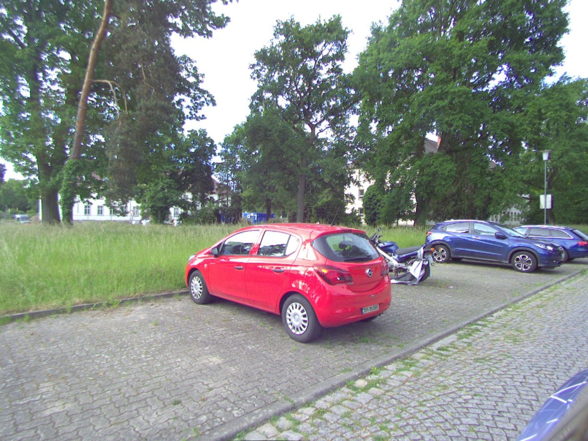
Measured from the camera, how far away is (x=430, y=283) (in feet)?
30.4

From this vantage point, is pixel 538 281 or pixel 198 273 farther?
pixel 538 281

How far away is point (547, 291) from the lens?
866cm

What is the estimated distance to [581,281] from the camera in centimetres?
1029

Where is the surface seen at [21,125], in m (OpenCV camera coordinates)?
(-17.38, -5.81, 22.10)

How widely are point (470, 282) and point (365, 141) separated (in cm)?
2120

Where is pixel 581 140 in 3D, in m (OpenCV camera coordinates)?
(40.98, -11.06, 55.12)

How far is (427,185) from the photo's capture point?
1389 inches

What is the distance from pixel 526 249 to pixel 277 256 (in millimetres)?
10390

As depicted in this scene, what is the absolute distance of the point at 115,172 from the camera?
66.2ft

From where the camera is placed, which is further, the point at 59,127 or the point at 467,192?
the point at 467,192

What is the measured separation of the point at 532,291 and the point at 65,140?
25.3 metres

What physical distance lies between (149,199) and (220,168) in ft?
34.4

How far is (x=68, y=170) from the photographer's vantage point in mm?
21689

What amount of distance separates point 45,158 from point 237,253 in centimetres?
2502

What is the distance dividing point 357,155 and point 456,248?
49.0 feet

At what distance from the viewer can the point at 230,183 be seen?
5132 cm

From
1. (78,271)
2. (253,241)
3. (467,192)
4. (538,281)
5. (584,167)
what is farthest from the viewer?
(584,167)

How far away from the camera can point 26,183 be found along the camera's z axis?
23325 mm

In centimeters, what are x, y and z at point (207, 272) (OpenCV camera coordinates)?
(-151, 87, 626)

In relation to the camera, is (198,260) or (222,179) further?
(222,179)

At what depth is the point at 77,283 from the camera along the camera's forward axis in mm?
6397

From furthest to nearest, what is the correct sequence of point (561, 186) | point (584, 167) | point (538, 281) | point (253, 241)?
point (561, 186), point (584, 167), point (538, 281), point (253, 241)
